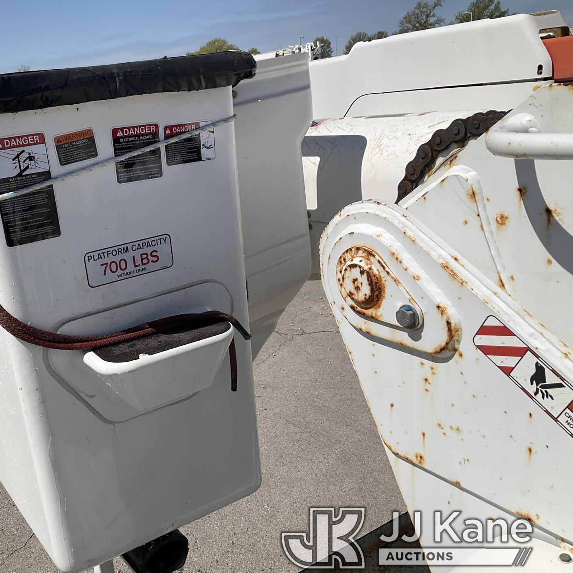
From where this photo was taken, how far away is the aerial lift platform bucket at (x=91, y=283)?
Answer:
1.70 metres
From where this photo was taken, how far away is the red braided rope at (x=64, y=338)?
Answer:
1.66 metres
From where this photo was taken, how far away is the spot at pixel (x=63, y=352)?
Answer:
1.69 metres
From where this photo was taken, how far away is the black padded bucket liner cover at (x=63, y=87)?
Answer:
1.58 metres
